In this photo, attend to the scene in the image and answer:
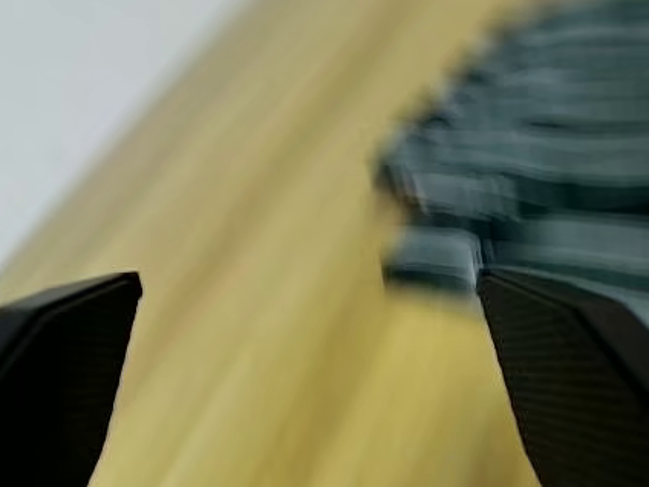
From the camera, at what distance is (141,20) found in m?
0.634

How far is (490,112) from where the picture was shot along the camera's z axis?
0.985 ft

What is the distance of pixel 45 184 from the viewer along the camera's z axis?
0.575 m

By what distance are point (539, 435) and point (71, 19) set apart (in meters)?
0.681

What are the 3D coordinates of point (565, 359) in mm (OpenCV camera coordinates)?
(36, 17, 74)

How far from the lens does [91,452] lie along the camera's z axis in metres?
0.074

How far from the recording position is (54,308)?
0.207 ft

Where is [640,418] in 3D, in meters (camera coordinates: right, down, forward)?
(0.037, 0.021, 0.059)

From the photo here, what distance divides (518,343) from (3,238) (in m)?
0.636

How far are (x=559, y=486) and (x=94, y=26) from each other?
0.693 meters

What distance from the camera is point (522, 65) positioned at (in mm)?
321

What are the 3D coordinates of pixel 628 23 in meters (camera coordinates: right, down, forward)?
(0.178, -0.130, 0.306)

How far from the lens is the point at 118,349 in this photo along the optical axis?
0.279 ft

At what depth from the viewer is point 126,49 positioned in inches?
24.61

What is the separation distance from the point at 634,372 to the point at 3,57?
0.663m

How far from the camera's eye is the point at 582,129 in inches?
10.34
